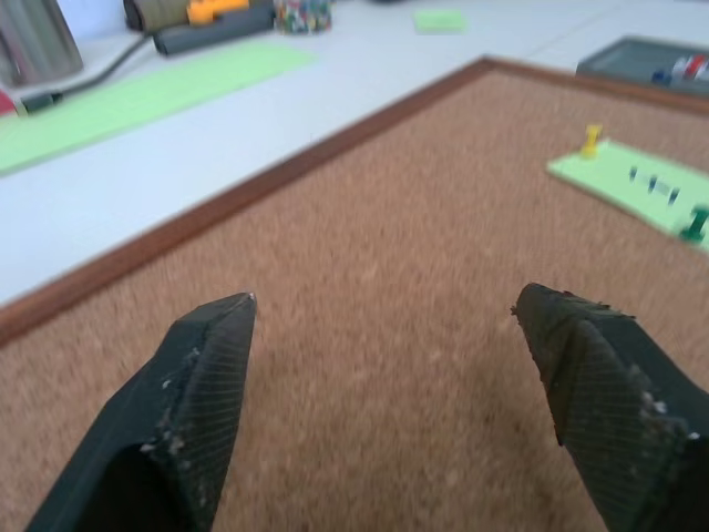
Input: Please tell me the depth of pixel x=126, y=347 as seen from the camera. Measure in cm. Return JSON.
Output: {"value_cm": 13.9}
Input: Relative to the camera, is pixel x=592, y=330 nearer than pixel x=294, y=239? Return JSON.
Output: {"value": true}
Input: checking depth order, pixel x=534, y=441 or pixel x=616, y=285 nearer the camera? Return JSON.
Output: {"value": "pixel x=534, y=441"}
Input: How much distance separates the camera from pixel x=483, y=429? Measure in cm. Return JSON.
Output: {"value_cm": 11.3}
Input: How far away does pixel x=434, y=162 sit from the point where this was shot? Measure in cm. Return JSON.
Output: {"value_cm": 21.4}
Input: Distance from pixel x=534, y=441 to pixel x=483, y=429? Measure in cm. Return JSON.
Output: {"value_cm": 1.2}
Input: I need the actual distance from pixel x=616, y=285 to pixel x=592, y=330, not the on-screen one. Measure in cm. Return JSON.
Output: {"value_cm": 8.9}
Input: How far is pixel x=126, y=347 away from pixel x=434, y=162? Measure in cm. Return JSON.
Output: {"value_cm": 15.5}
